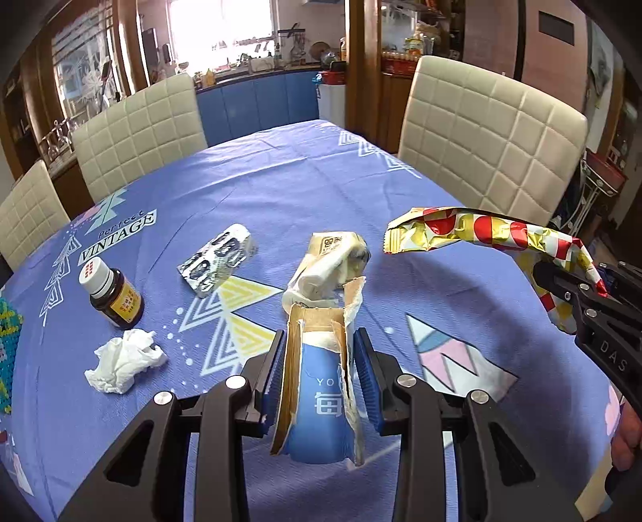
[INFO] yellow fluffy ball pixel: Not in this picture
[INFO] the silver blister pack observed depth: 0.208 m
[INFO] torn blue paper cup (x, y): (x=317, y=405)
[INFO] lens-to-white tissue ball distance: 0.129 m
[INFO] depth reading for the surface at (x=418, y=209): 0.161 m
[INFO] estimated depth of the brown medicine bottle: 0.154 m
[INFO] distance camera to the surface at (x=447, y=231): 0.147 m
